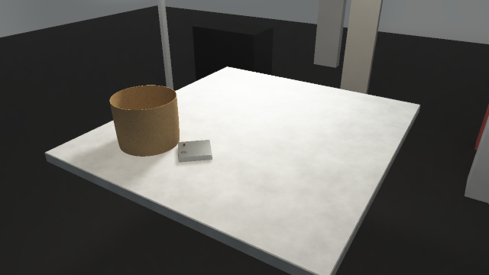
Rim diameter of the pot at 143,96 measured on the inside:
17.0 centimeters
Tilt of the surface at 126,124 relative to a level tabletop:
89°
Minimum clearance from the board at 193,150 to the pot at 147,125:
0.7 centimeters
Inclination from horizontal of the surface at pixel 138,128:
89°
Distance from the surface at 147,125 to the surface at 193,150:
13.5 centimeters
